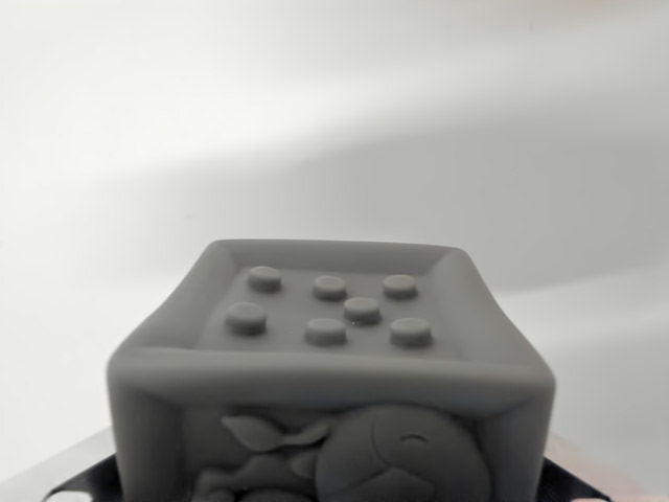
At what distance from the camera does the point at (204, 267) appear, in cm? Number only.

9.6

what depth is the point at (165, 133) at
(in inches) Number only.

7.3

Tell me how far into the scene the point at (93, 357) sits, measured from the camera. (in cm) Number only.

21.2

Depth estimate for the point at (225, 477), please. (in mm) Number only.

73

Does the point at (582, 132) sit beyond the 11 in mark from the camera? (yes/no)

no

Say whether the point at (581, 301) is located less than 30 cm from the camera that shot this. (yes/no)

yes

